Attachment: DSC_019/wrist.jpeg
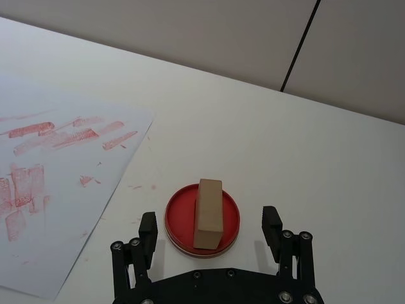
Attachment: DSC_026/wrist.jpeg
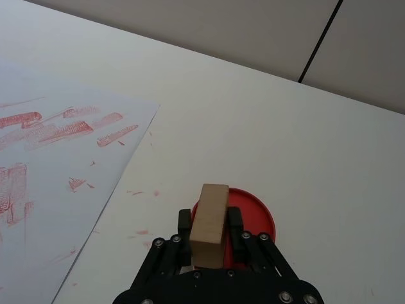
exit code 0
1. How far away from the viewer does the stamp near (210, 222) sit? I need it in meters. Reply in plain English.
The depth of the stamp near (210, 222) is 0.149m.
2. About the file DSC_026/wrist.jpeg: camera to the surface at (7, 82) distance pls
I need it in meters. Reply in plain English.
Relative to the camera, the surface at (7, 82) sits at a depth of 0.260m.
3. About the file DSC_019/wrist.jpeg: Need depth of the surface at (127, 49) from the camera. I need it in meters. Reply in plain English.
The camera is separated from the surface at (127, 49) by 0.403m.
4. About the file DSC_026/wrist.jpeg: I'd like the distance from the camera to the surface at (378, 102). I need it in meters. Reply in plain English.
The z-distance from the camera to the surface at (378, 102) is 0.333m.
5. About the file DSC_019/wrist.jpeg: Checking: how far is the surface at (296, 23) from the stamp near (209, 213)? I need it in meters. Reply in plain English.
The actual distance between the surface at (296, 23) and the stamp near (209, 213) is close to 0.266m.
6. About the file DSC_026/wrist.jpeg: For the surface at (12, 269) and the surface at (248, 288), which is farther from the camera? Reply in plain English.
Measured from the camera, the farther of the surface at (12, 269) and the surface at (248, 288) is the surface at (12, 269).
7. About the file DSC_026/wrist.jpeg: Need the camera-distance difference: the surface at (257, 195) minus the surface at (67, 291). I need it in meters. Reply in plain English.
Compared with the surface at (67, 291), the surface at (257, 195) is farther from the lens by 0.067m.
